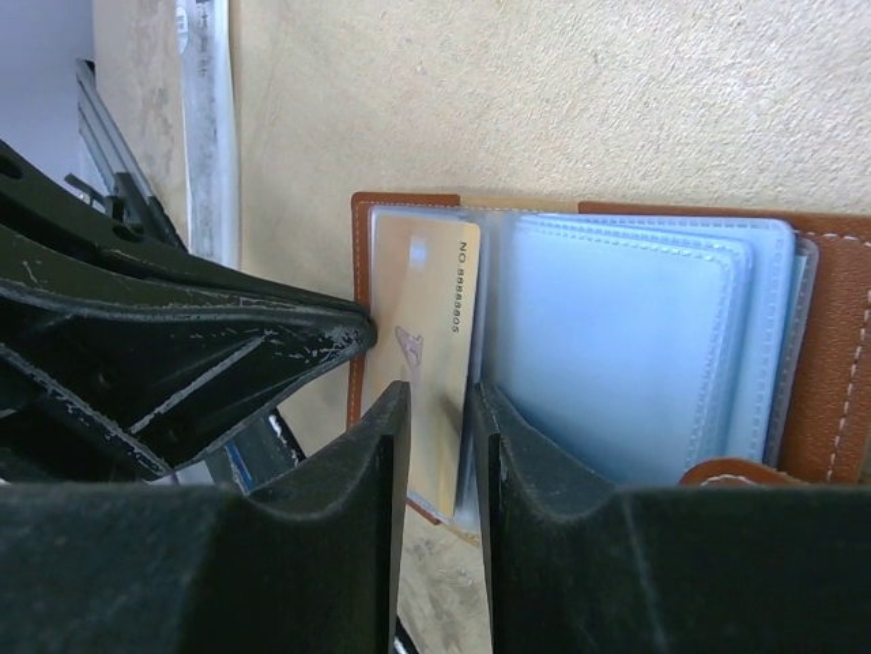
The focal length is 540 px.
### Tell me the sideways distance I'd have to cover to line up with the gold card.
Left 0.004 m

### In gripper-forward terms, how far away is the gold card from the tips?
0.034 m

